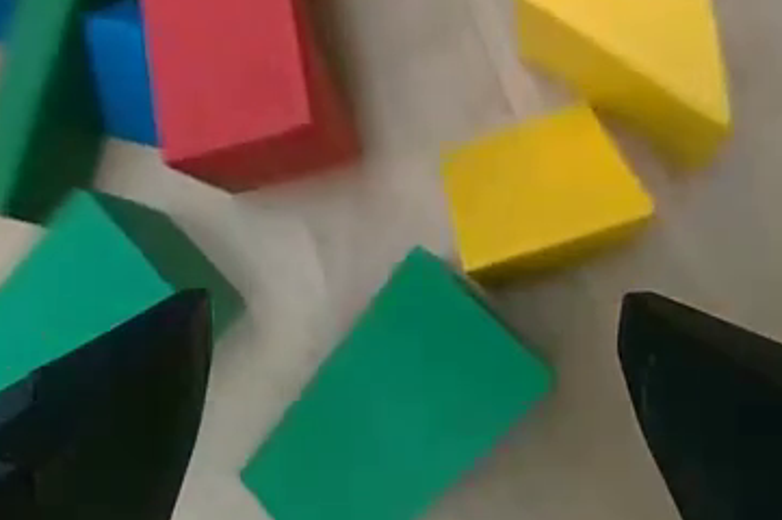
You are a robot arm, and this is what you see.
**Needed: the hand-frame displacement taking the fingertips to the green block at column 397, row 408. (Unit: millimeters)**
4mm to the left, 16mm down, 2mm forward

